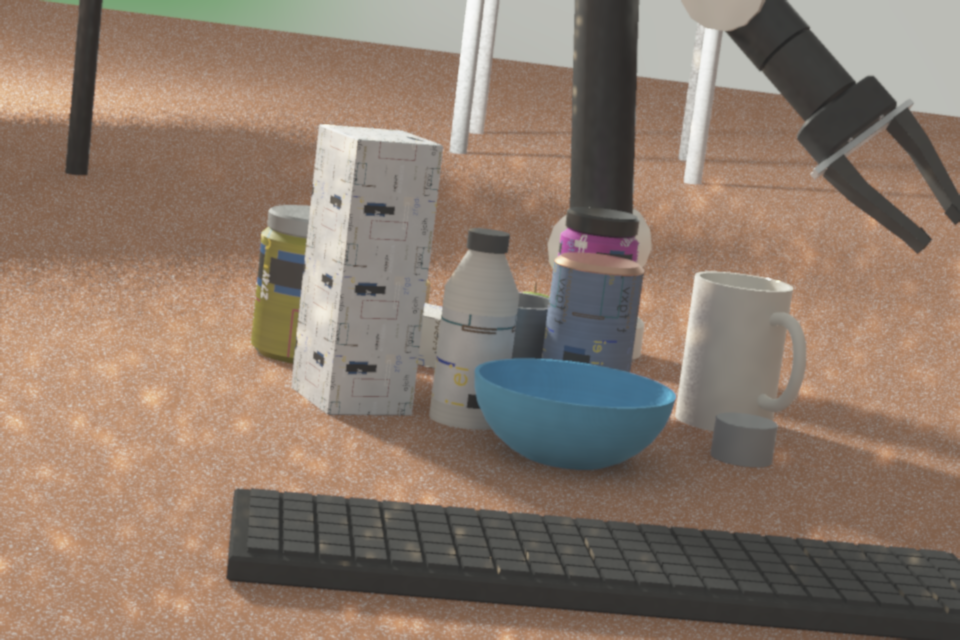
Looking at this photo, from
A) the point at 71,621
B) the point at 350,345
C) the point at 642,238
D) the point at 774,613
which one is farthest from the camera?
the point at 642,238

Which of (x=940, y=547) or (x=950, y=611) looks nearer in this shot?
(x=950, y=611)

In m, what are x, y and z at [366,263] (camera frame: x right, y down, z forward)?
(-0.079, -0.039, 1.414)

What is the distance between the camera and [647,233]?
1.763 meters

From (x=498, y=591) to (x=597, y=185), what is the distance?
70.6 centimetres

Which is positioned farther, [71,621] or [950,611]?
[950,611]

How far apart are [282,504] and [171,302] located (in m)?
0.642

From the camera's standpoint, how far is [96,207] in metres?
2.236

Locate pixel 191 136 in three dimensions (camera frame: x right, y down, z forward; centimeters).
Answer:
(-43.2, -27.5, 303.0)

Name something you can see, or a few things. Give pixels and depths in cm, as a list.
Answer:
- bottle (473, 327): 142.4 cm
- cylinder (744, 440): 142.3 cm

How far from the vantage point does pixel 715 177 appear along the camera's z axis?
337.6 cm

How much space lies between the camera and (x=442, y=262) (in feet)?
7.064

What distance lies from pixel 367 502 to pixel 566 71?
4727 mm

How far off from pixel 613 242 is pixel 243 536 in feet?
1.719

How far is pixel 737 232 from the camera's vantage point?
8.862ft

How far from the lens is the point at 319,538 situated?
1084 millimetres

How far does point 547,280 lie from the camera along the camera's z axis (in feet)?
6.958

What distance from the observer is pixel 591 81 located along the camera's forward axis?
170.3 cm
